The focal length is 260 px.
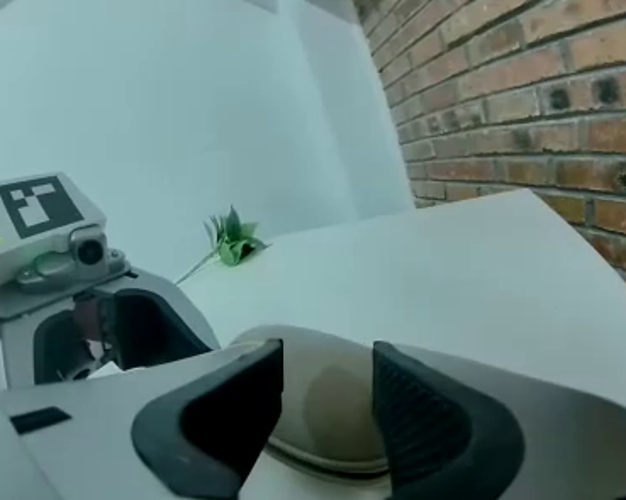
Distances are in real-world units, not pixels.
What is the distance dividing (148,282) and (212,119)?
2.487 ft

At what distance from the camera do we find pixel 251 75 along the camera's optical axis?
2.385 ft

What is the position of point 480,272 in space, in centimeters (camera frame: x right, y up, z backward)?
(18.1, -2.8, -24.8)

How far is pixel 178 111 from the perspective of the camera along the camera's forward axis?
72.8cm

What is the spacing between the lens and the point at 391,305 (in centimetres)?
26.1

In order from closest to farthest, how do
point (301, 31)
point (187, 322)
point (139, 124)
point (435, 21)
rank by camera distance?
1. point (187, 322)
2. point (435, 21)
3. point (301, 31)
4. point (139, 124)

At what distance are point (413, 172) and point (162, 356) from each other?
0.763 m

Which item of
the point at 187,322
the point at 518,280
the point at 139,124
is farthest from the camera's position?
the point at 139,124

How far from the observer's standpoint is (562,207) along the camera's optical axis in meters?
0.321

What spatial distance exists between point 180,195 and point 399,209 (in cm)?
74.2

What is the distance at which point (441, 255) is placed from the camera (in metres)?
0.310

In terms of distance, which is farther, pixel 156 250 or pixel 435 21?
pixel 156 250

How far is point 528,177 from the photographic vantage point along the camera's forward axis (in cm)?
36.5

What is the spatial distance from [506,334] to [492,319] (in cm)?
2.1

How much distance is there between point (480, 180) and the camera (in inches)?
19.09

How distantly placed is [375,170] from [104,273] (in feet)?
2.454

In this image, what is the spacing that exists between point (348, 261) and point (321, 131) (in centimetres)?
53.3

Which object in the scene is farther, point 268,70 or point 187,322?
point 268,70

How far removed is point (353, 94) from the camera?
685 mm

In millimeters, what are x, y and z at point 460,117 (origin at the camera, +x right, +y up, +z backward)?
(321, 281, -458)

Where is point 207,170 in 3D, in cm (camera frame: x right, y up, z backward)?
(-35.6, 26.1, -80.1)

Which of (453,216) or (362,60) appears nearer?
(453,216)

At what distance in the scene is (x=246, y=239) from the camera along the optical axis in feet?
2.027
